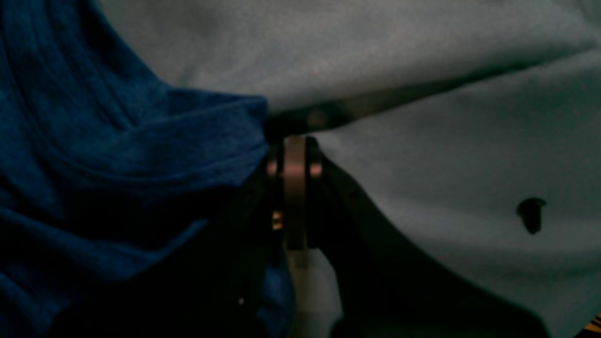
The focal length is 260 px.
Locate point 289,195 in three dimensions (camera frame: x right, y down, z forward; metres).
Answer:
(-0.004, 0.010, 0.094)

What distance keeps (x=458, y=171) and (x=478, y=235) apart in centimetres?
3.4

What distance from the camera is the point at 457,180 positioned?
0.404 ft

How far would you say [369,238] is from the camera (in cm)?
6.4

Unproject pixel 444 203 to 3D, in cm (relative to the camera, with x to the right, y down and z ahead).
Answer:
(6.9, 1.6, 12.4)

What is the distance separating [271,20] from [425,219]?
11.6cm

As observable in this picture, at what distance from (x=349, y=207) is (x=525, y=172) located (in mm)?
112

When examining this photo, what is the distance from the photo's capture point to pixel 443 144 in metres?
0.122

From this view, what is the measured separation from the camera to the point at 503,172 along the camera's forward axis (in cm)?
12.6

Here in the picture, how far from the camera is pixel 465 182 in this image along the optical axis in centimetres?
12.4

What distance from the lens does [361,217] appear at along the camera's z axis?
71 mm

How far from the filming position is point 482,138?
123mm

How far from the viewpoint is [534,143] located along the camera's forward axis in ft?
0.417

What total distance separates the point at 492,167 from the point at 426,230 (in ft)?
0.150

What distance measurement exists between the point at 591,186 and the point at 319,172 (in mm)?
150

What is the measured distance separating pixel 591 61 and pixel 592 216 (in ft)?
0.262

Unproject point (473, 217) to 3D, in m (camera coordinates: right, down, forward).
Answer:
(0.085, 0.023, 0.125)

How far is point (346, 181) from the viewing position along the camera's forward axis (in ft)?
0.284
